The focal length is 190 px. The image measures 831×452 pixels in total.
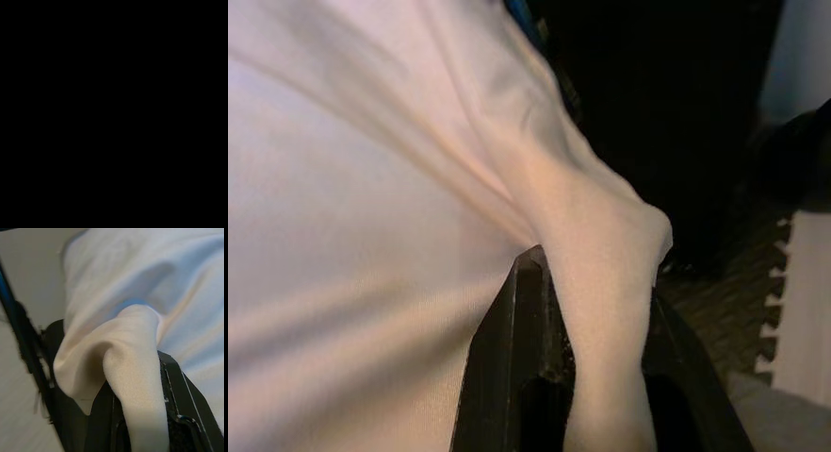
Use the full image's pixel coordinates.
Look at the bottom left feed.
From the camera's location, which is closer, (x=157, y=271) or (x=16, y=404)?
(x=157, y=271)

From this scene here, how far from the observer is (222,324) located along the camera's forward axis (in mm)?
96

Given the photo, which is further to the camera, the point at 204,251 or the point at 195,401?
the point at 204,251

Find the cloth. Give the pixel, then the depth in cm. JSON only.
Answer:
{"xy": [136, 382], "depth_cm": 6.0}

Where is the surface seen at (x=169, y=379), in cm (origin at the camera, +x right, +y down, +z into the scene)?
(2.1, 1.4, 6.9)

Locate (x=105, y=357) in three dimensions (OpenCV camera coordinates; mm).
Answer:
(-2, 7, 71)

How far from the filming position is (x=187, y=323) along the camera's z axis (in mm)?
100

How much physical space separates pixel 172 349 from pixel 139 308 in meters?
0.027

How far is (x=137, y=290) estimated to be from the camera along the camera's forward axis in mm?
108

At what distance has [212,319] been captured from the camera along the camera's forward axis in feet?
0.321

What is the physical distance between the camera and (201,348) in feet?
0.311

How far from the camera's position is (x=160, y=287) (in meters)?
0.105

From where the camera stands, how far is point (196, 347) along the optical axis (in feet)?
0.314

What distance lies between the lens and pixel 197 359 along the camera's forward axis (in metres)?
0.093

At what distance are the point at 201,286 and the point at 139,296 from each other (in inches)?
1.34

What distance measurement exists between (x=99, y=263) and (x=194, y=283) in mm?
76

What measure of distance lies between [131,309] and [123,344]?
34mm

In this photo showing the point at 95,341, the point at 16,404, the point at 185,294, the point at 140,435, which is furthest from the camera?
the point at 16,404
